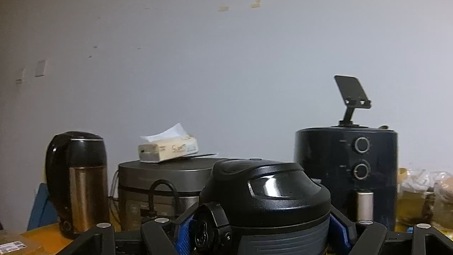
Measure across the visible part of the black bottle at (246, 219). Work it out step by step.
Real size ≈ 6.0 cm
Endpoints: (193, 219), (328, 221)
Apparent size = √((328 - 193)² + (221 - 219)²) = 135 px
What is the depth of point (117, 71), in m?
1.019
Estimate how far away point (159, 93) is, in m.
1.014
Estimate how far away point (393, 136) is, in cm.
57.5
